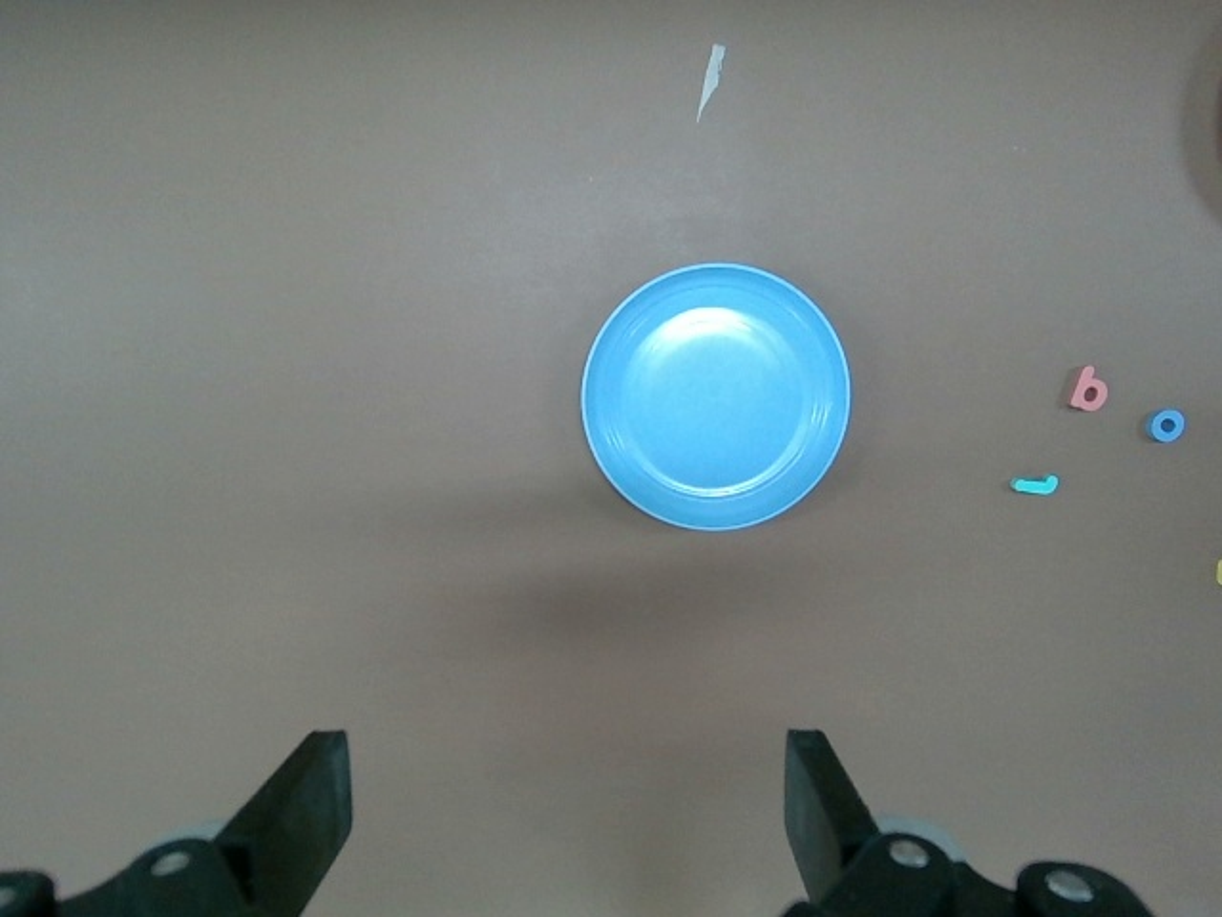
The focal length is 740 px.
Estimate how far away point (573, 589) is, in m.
0.59
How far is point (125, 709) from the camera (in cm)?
61.6
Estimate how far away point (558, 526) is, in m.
0.59
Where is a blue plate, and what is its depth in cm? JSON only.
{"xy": [715, 386], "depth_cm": 56.0}
